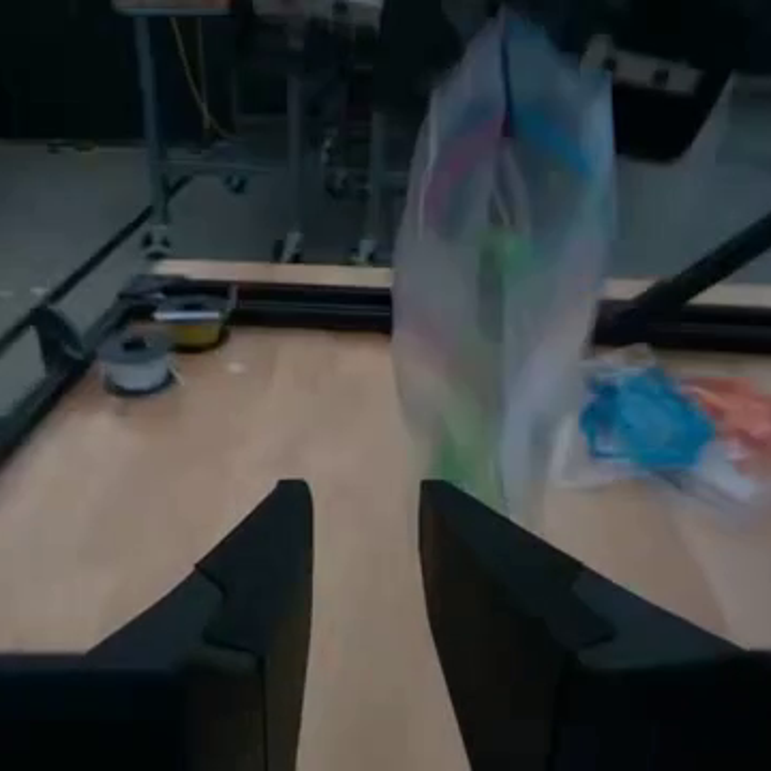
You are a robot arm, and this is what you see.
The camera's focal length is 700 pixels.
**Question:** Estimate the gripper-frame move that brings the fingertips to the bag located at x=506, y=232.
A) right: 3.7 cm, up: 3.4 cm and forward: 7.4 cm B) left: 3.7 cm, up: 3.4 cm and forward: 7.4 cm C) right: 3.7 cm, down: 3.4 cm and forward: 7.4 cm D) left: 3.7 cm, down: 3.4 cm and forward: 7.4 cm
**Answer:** A

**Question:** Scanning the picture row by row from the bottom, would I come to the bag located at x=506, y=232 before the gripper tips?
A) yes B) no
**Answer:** B

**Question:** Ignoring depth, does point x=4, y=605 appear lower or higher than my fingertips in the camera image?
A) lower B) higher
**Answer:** A

